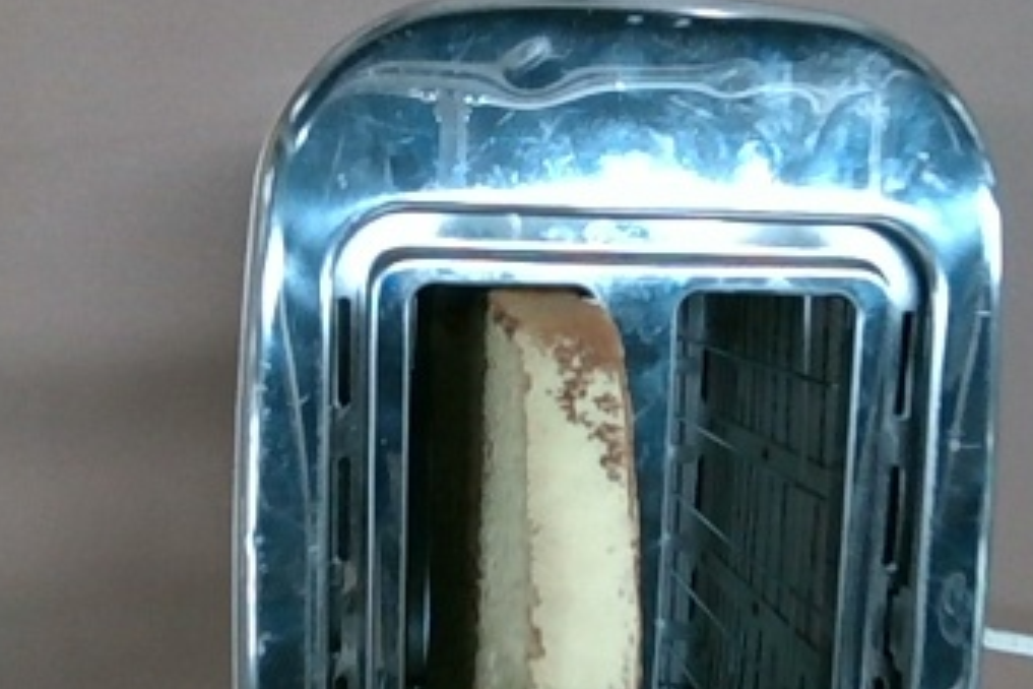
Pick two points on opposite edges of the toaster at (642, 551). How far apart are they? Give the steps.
True size ≈ 15.2 cm
Edges: (236, 551), (985, 551)
Size in pixels = 985 − 236 = 749 px
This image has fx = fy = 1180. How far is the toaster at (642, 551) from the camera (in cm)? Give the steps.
Depth = focal length × true size ÷ size in pixels = 1180 × 15.2 ÷ 749 = 23.9 cm
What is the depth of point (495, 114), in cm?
22.3
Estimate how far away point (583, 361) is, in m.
0.199
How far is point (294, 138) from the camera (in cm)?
22.3
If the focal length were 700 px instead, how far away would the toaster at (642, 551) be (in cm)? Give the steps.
Depth = focal length × true size ÷ size in pixels = 700 × 15.2 ÷ 749 = 14.2 cm
